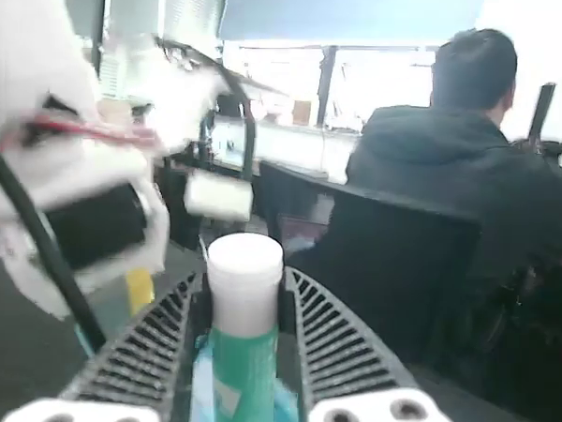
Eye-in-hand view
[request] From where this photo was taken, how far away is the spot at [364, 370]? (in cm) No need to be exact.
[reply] Close to 9 cm.
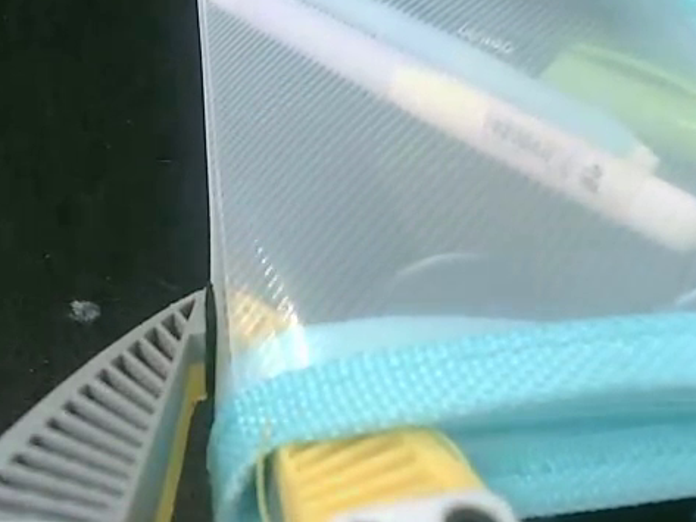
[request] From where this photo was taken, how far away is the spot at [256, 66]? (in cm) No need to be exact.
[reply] Close to 19 cm.
